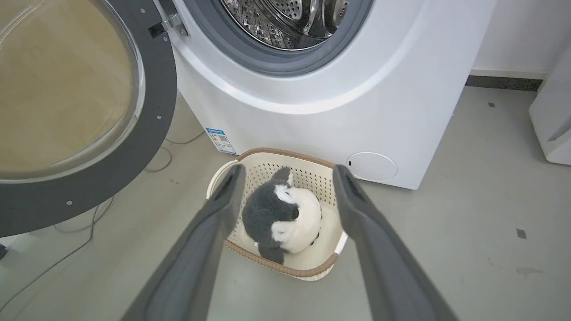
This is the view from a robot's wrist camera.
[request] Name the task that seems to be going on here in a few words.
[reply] Loading or unloading a washing machine.
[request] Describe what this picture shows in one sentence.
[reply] A two-fingered gripper is above a cream basket holding a gray and white fluffy item, in front of a white front-loading washing machine with its round door open.
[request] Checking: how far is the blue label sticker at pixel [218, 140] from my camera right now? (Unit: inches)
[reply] roughly 28 in
